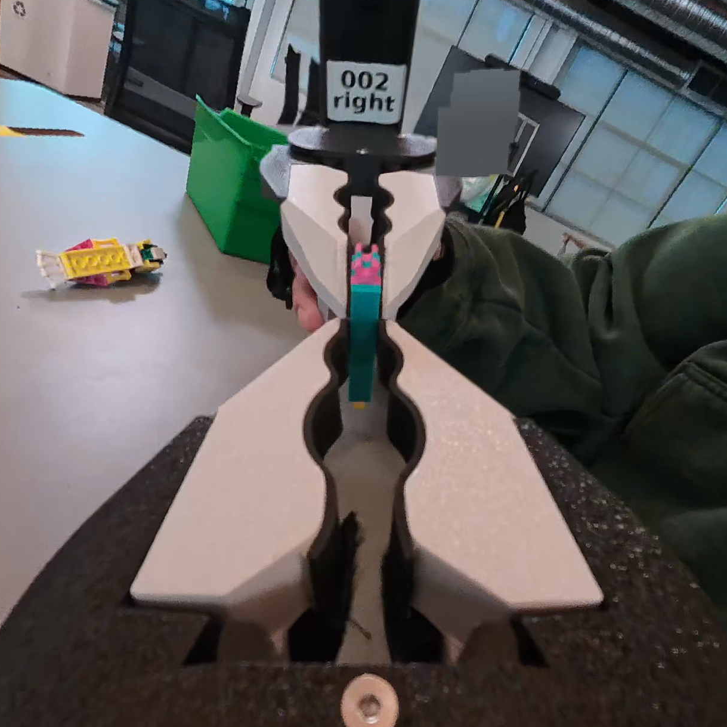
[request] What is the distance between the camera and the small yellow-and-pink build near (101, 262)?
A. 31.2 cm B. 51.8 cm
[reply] A.
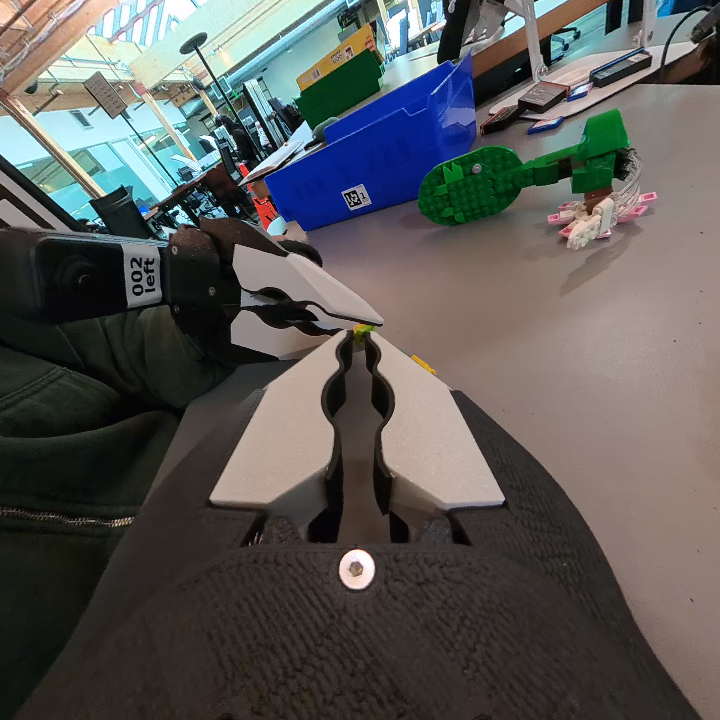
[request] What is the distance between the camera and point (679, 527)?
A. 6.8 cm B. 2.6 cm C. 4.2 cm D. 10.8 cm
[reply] D.
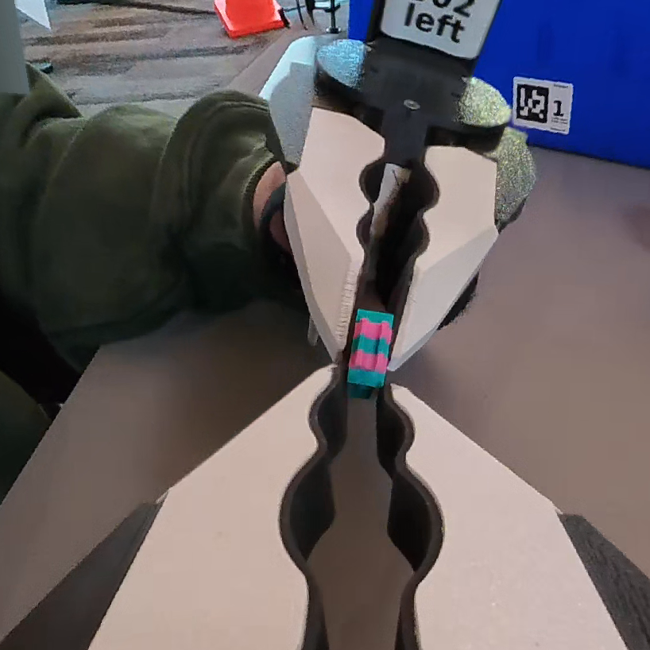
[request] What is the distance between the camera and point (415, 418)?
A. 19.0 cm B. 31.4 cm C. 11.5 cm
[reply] C.
